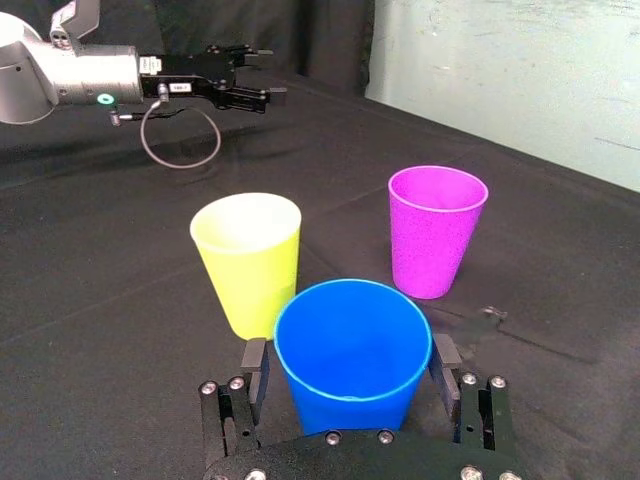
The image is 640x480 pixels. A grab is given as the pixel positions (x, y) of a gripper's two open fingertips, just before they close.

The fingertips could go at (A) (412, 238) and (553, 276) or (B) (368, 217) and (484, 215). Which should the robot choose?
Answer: B

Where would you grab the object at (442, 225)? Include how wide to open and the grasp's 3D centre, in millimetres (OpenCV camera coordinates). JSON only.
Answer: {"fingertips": [[371, 215], [494, 233]], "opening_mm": 85, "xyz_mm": [75, -16, 278]}

